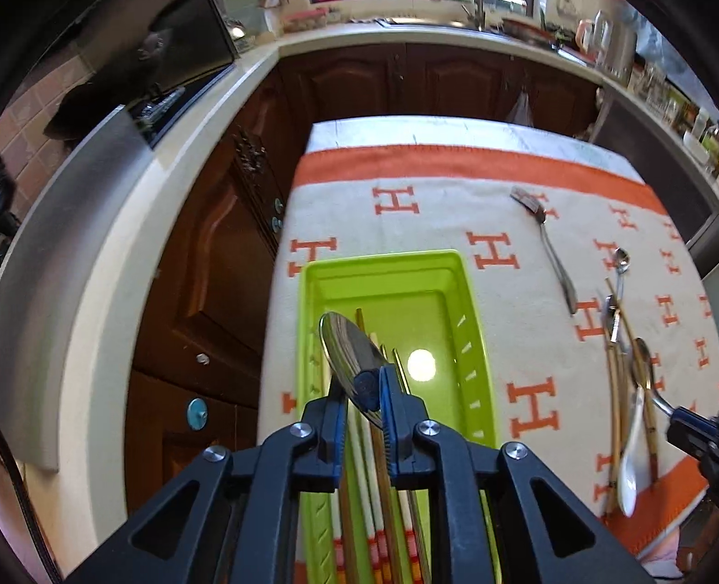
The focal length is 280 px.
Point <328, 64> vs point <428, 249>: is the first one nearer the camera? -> No.
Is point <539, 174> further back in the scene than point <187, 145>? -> Yes.
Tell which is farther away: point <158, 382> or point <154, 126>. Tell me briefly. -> It would be point <154, 126>.
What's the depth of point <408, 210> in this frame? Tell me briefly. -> Looks like 28.1 cm.
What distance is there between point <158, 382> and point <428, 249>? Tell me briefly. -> Looks like 29.2 cm.
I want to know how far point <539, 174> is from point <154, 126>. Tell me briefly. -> I'd say 59.2 cm.
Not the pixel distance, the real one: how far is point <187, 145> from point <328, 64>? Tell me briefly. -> Close to 60.5 cm.
